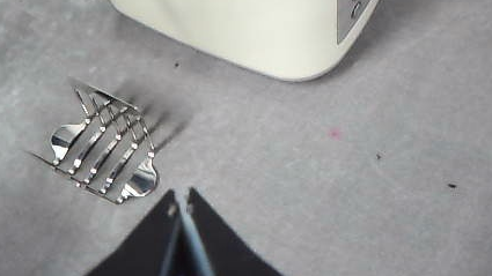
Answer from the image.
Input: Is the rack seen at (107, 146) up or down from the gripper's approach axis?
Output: Down.
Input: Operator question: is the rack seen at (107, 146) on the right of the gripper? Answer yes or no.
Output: No.
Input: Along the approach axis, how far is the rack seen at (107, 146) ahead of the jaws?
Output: Around 320 mm.
